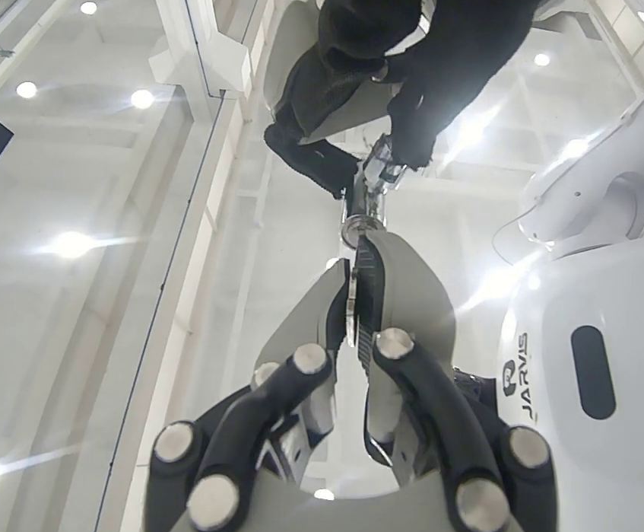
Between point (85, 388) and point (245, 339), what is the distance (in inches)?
55.10

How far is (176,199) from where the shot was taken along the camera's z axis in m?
3.887

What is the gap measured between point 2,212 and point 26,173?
422 mm

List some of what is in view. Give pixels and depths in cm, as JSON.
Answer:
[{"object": "key", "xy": [354, 300], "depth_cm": 11.8}]

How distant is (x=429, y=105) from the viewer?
114 mm

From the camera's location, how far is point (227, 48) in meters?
3.942

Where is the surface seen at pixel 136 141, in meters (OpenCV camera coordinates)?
(-1.898, -1.273, 3.724)

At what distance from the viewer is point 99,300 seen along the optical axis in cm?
323.4

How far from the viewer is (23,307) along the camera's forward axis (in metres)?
2.949

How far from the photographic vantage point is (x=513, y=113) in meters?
3.853

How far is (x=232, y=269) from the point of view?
3.933m

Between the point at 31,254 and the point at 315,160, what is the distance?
381.8cm

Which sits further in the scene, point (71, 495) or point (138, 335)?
point (138, 335)

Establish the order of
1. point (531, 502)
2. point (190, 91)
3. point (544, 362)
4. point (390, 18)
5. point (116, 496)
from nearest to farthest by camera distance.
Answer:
point (531, 502), point (390, 18), point (544, 362), point (116, 496), point (190, 91)

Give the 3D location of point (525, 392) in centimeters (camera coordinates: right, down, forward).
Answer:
(17.3, 10.7, 30.5)

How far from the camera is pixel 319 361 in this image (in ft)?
0.281

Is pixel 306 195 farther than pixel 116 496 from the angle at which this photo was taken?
Yes

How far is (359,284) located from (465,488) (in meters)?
0.068
